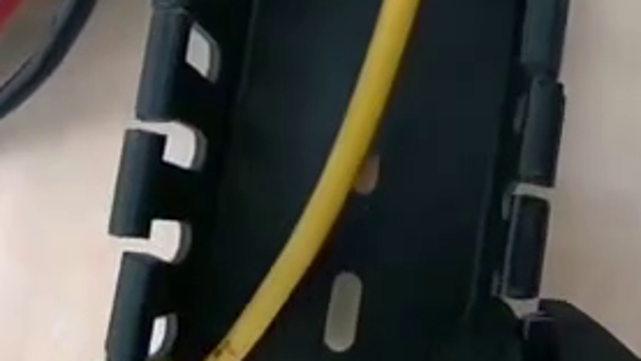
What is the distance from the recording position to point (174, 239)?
0.145 meters

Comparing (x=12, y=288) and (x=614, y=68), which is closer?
(x=614, y=68)

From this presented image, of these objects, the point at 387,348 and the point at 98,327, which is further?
the point at 98,327

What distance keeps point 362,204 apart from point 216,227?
2.7 cm

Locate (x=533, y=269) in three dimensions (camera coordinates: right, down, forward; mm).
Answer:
(30, 13, 103)

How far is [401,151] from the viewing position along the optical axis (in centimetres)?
13.7

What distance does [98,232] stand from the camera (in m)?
0.159

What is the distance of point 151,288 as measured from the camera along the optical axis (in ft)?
0.400

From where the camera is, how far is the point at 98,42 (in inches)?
6.45

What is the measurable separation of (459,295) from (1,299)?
0.094 metres

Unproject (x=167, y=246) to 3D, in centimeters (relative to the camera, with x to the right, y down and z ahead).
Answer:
(-2.7, 1.2, 14.6)

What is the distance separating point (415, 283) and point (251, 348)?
3.2 centimetres

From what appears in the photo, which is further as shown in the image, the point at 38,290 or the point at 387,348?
the point at 38,290

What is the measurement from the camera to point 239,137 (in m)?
0.145

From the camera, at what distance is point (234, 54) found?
143mm

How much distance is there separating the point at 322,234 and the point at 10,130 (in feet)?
0.243

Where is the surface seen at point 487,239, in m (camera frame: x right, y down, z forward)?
(0.029, 0.010, 0.129)

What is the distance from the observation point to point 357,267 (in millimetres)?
137

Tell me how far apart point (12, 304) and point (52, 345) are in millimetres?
12

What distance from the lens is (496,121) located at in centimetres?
13.2

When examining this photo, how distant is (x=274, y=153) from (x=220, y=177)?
0.011 metres
